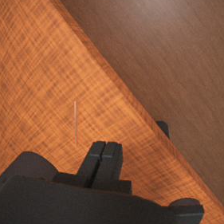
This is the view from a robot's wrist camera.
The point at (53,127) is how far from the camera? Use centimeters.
19.9
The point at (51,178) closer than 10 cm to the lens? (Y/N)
N.
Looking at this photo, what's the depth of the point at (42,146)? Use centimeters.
21.9
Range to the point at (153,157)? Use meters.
0.182
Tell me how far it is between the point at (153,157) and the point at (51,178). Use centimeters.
14.3
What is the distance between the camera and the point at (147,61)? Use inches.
28.0
